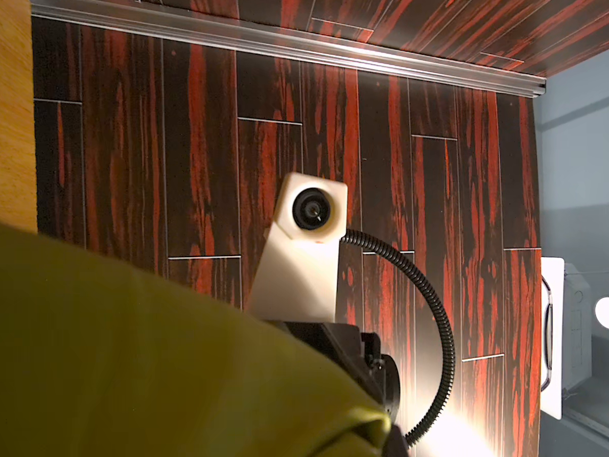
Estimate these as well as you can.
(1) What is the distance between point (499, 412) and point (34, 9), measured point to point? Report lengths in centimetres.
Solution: Approx. 107.5 centimetres.
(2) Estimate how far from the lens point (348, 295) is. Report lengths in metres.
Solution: Approx. 0.659 metres.
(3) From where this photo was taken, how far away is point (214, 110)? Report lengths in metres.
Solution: Approx. 0.643 metres.
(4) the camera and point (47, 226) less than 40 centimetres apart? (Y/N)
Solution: N.
